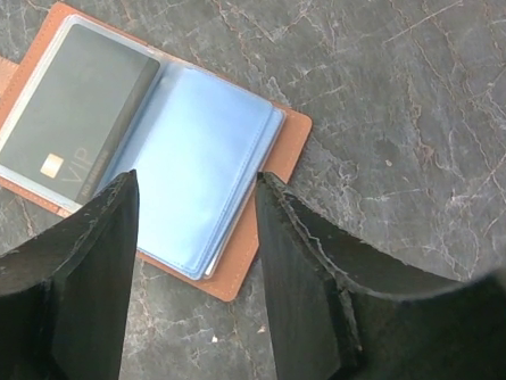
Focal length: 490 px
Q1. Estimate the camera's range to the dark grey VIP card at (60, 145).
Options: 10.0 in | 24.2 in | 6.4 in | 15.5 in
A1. 10.0 in

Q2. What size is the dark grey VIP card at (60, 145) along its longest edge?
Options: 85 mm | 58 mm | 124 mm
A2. 85 mm

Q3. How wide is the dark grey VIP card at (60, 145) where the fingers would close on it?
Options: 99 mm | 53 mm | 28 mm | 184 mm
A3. 53 mm

